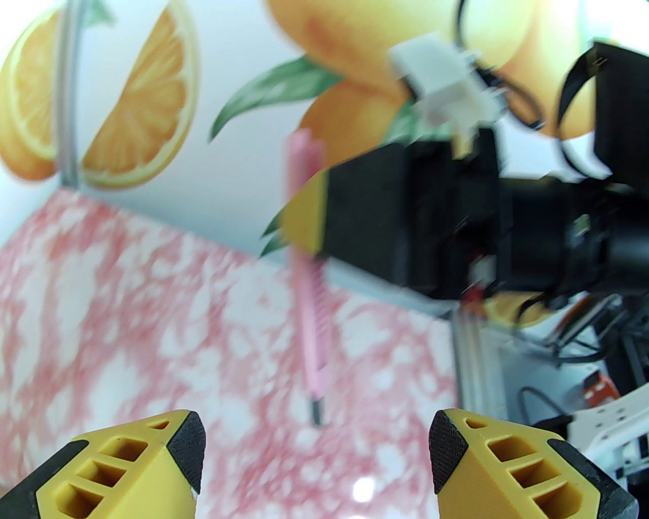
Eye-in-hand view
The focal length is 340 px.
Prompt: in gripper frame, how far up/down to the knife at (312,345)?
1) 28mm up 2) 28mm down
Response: 2

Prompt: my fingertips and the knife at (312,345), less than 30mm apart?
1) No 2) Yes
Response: 1

